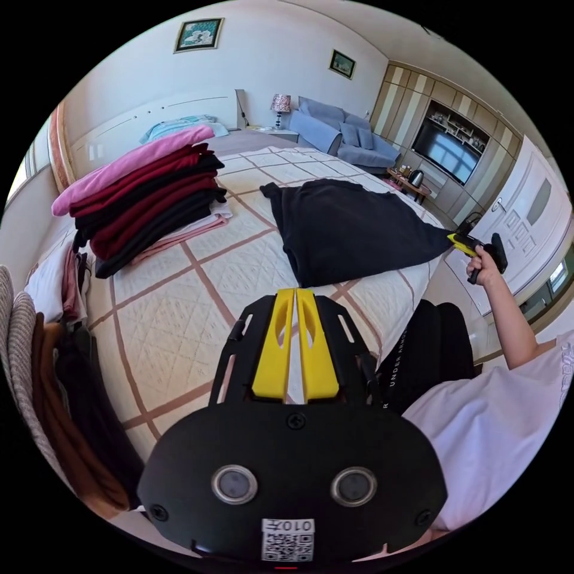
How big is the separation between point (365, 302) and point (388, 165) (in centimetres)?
346.1

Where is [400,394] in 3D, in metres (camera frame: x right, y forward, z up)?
(0.252, 0.287, -0.231)

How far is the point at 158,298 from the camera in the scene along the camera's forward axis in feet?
0.782

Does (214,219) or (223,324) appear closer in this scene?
(223,324)

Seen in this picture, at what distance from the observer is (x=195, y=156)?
0.211 meters

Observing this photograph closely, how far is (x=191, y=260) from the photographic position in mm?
288

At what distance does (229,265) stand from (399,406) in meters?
0.456

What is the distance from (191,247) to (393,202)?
708 mm

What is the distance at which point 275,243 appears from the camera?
1.096 feet

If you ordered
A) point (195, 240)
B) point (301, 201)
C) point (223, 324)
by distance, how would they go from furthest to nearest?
1. point (301, 201)
2. point (195, 240)
3. point (223, 324)

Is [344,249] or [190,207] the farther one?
[344,249]

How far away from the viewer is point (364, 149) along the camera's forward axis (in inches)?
77.16

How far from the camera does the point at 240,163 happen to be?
592 millimetres

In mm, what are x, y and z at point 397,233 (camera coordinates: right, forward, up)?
(328, 429, 180)

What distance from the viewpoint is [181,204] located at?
0.254 metres

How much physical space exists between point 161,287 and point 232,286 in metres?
0.136

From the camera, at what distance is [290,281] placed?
0.291 m

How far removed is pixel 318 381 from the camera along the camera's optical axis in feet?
0.215

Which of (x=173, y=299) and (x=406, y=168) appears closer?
(x=173, y=299)

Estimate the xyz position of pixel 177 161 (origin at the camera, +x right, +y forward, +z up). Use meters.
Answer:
(-0.193, 0.197, 0.227)

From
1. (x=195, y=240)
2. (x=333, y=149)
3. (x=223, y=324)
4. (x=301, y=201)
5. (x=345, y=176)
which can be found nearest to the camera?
(x=223, y=324)

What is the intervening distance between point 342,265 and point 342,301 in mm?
79

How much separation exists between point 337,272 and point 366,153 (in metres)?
2.667
